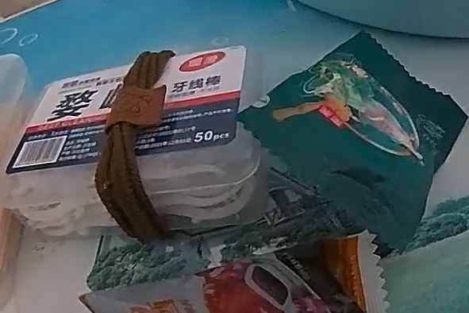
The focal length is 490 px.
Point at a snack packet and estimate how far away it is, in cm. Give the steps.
Location: (368, 135)
Endpoints: (292, 74), (431, 182)
Size in pixels = √((431 - 292)² + (182 - 74)²) = 176 px
Actual size ≈ 4.7 cm
Distance = focal length · actual size / size in pixels = 490 · 4.7 / 176 = 13.1 cm
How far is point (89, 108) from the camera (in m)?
0.132
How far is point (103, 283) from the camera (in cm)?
12.6
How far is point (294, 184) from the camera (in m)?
0.148
